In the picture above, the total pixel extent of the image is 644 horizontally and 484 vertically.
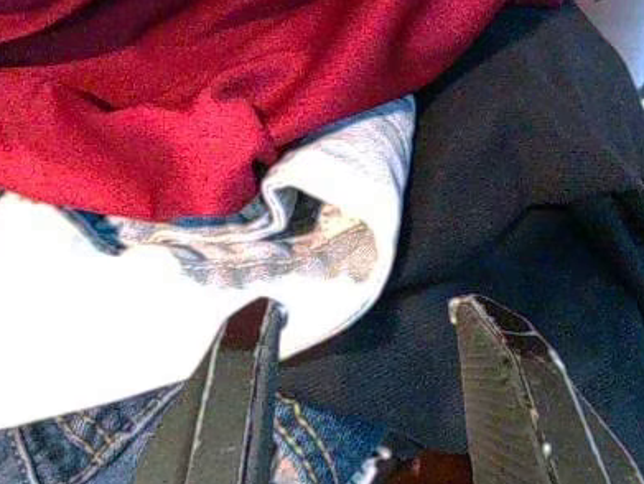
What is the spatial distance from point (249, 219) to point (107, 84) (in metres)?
0.060

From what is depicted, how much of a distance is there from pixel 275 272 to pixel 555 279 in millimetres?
73

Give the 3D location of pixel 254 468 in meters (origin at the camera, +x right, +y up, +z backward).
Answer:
(-0.007, -0.025, -0.073)

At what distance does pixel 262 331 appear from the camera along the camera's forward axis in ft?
0.297

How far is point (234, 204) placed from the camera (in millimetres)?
161

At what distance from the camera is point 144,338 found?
175mm

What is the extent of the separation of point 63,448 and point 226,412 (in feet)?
0.497

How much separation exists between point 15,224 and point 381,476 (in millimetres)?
130

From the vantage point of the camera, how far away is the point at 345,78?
0.522ft

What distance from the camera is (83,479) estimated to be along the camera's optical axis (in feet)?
0.666

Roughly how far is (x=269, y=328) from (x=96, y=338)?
103 millimetres

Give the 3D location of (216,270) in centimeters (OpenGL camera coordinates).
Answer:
(-2.7, -0.7, -17.2)

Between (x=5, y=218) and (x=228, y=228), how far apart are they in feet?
0.220

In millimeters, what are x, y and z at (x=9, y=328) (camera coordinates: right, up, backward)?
(-85, -24, -183)

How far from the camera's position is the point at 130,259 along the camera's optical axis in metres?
0.179

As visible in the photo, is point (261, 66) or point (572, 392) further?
point (261, 66)

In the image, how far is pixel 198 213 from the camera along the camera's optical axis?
162mm

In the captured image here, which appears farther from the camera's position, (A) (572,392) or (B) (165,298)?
(B) (165,298)

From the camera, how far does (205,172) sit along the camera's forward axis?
0.531 ft

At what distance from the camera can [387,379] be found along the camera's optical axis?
0.553ft

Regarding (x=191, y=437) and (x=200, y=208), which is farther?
(x=200, y=208)
